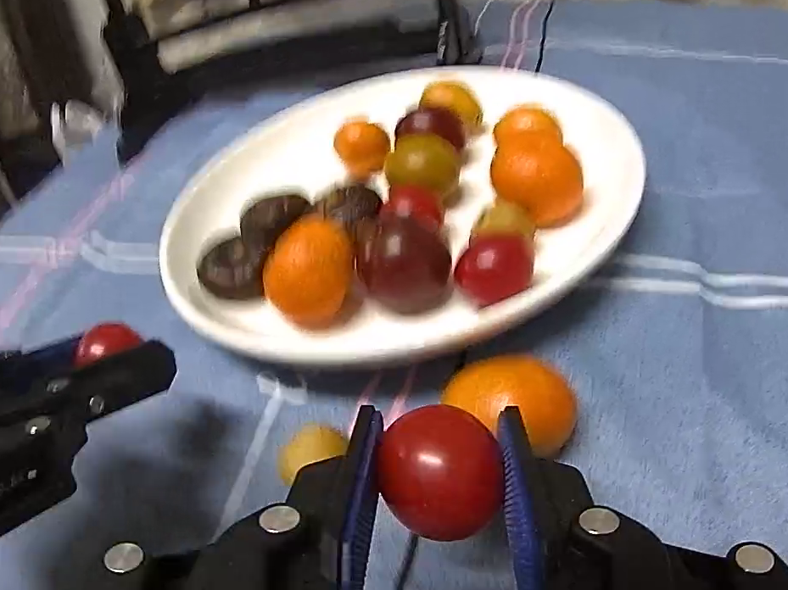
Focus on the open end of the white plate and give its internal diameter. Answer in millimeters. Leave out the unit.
246

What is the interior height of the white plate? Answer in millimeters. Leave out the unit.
32

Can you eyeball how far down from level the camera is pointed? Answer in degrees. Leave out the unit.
42

